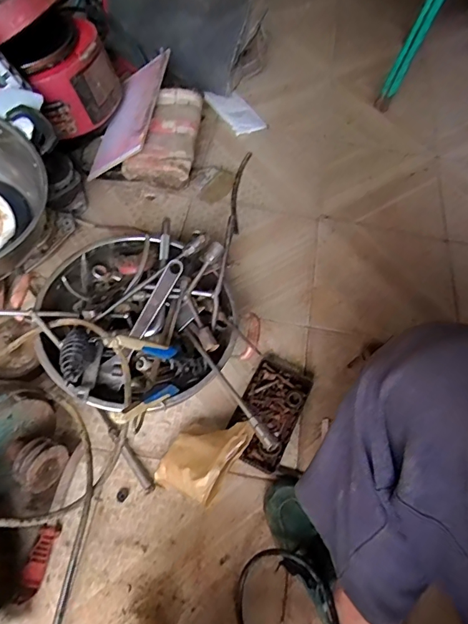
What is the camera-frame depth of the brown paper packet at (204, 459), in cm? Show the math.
Edge pixels: (247, 421), (196, 502)
Actual size across the line of sight ≈ 14.3 cm
Size in the image = √((247 − 196)² + (502 − 421)²) = 96 px
Focal length ≈ 430 px
Depth = focal length × actual size ÷ size in the image = 430 × 14.3 ÷ 96 = 64.1 cm
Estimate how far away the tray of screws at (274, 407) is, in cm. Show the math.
Edge pixels: (293, 367), (246, 463)
Actual size across the line of sight ≈ 18.8 cm
Size in the image = √((293 − 246)² + (463 − 367)²) = 107 px
Depth = focal length × actual size ÷ size in the image = 430 × 18.8 ÷ 107 = 75.6 cm
